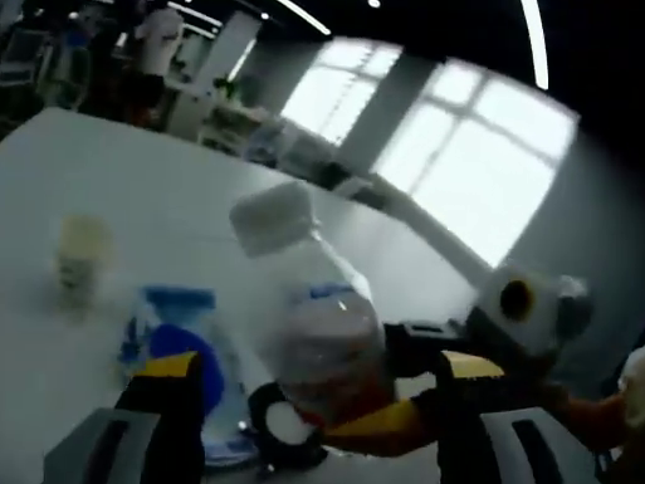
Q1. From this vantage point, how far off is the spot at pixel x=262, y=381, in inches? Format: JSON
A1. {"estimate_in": 11.2}

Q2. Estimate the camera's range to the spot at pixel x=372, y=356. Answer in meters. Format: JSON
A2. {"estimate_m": 0.103}

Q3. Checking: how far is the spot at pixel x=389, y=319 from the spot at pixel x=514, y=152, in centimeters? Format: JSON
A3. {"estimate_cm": 227.4}

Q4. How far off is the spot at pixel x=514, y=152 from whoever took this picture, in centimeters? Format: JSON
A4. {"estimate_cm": 186.9}

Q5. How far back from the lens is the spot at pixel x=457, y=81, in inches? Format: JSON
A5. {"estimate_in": 88.7}

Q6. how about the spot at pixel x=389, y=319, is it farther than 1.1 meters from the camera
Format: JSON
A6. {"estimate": false}

